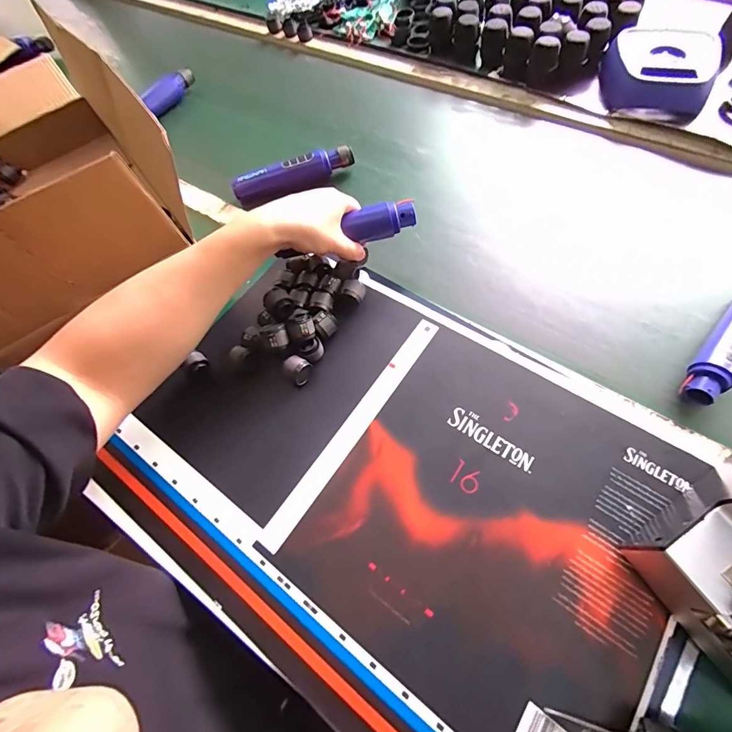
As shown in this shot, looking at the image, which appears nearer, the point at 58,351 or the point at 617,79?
the point at 58,351

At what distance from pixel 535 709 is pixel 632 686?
0.079 meters

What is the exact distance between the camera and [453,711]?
301 mm

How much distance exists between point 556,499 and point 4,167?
3.098 ft

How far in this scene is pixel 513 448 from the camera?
377mm

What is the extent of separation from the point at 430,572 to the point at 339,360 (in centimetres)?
23.8

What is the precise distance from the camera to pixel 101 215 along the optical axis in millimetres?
400

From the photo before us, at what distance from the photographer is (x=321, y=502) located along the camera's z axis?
38.9 cm

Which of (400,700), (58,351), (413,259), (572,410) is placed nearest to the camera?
(400,700)

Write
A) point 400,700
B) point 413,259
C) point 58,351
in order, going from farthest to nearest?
point 413,259 → point 58,351 → point 400,700

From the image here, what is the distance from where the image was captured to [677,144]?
0.513 metres

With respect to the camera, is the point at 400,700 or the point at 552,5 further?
the point at 552,5

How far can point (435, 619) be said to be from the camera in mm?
330

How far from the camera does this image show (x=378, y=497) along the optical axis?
1.247ft

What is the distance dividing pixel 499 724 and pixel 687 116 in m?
0.800

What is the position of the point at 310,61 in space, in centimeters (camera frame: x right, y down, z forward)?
(-11.2, -64.1, 80.4)

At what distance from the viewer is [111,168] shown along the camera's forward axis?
376 millimetres

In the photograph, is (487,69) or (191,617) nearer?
(191,617)

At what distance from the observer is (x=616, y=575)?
1.044ft

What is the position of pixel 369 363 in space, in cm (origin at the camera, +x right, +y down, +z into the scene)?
(0.6, -0.4, 44.2)

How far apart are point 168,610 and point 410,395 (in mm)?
297

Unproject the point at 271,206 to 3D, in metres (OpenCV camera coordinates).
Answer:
(-0.094, -0.163, 0.397)

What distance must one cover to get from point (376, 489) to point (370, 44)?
0.847 metres
